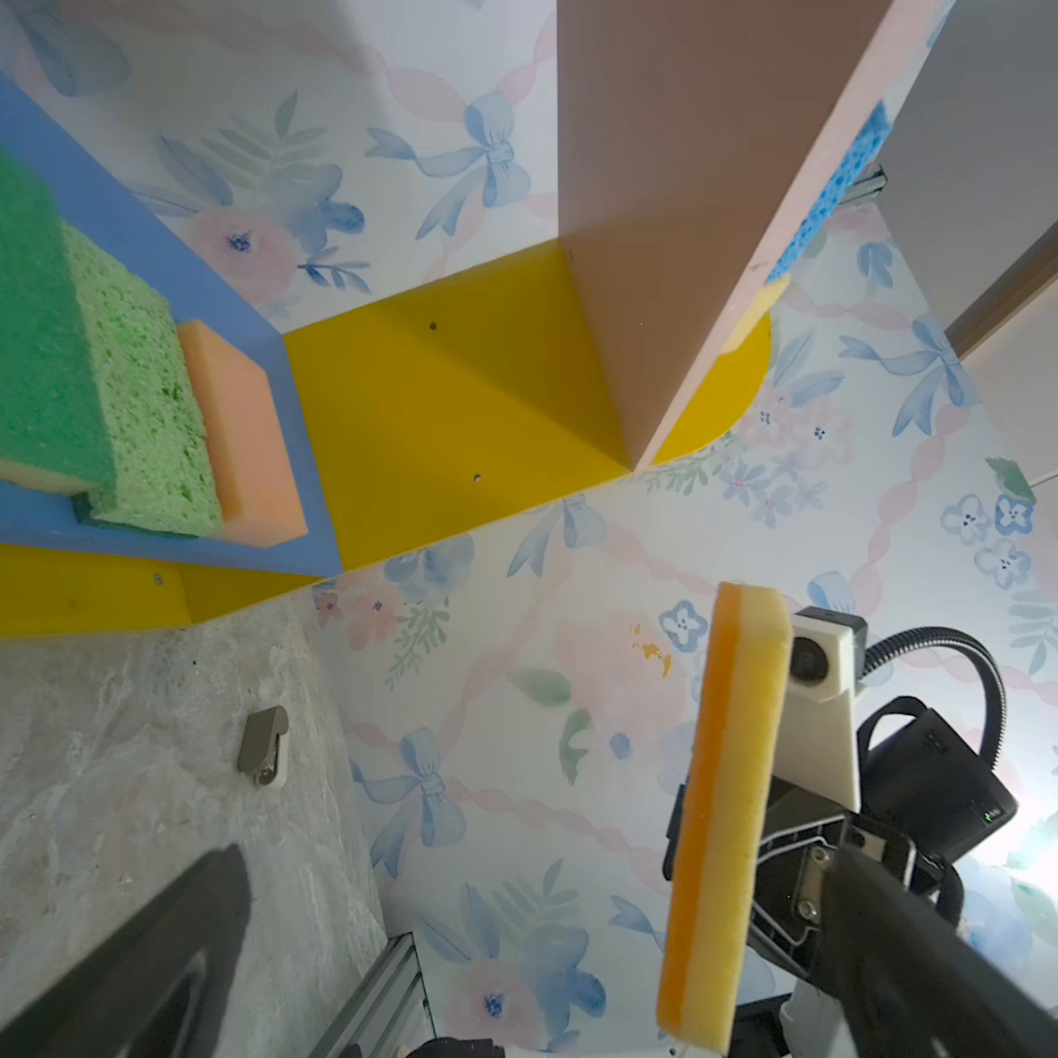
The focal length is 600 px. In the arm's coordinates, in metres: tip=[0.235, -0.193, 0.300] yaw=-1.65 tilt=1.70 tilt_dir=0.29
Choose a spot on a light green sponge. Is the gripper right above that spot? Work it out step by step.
Light green sponge: at (157, 497)
Going straight down, the gripper lands: left of the image
Error right in the image: about -0.104 m, ignoring height (the point only appears right of the landing spot because of the viewpoint)
Error up in the image: about 0.159 m
Image right, in the arm's axes = (cos(yaw), sin(yaw)) = (cos(-1.65), sin(-1.65)) = (-0.079, -0.997)
Image up, in the arm's axes = (-sin(yaw), cos(yaw)) = (0.997, -0.079)
Move = error right * image right + error up * image up = -0.104 * (-0.079, -0.997) + 0.159 * (0.997, -0.079) = (0.167, 0.091) m
Target = tip + move = (0.235, -0.193) + (0.167, 0.091) = (0.402, -0.102) m
Distance to move = sqrt(0.167^2 + 0.091^2) = 0.190 m
Lined up (within 0.02 m)? 0.190 >= 0.02, so no
